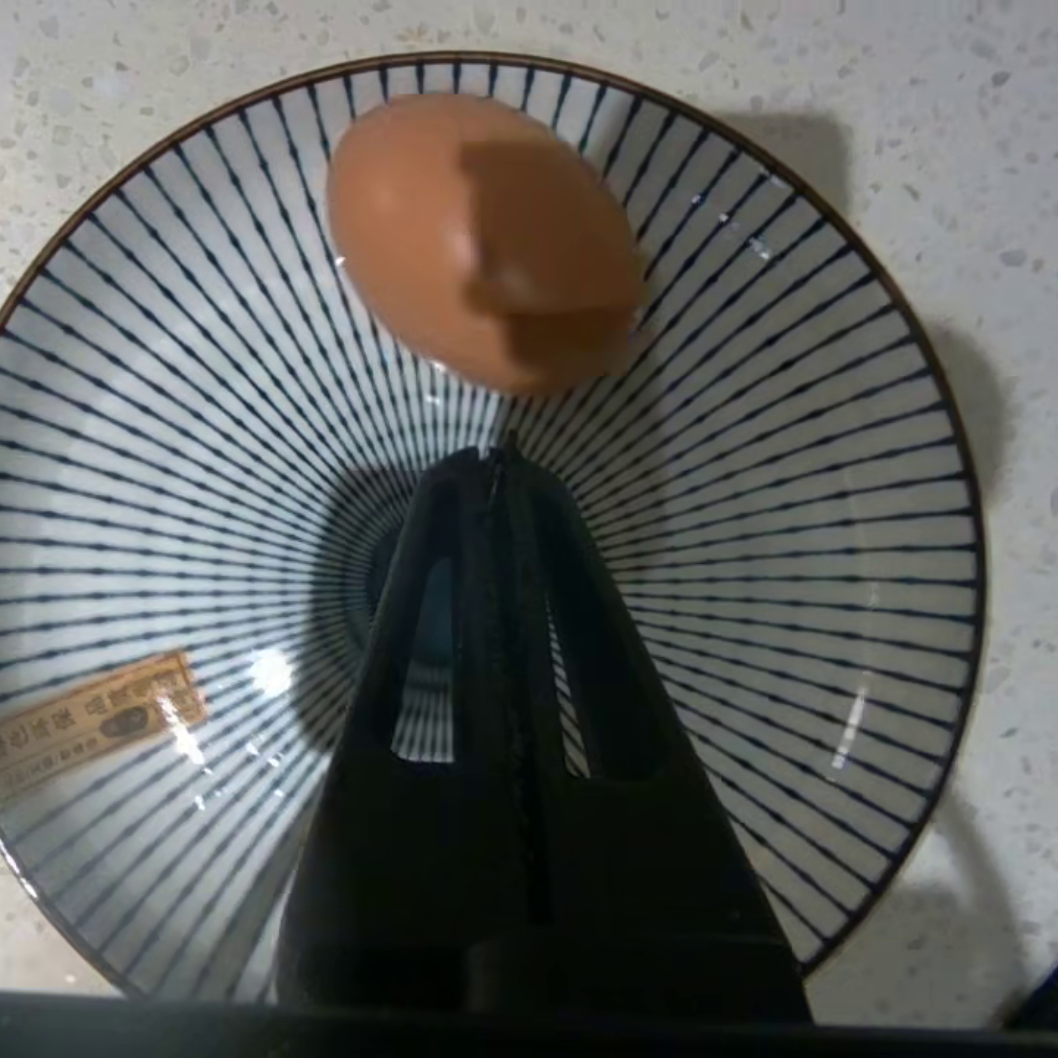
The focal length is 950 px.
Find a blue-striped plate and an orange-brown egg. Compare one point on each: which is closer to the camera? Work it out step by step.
Blue-striped plate: at (113, 513), depth ≈ 18.1 cm
Orange-brown egg: at (479, 244), depth ≈ 15.0 cm
Depths: 15.0 < 18.1
Closer: orange-brown egg
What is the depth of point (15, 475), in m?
0.171
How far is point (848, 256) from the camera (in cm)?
16.2
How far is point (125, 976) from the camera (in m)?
0.166
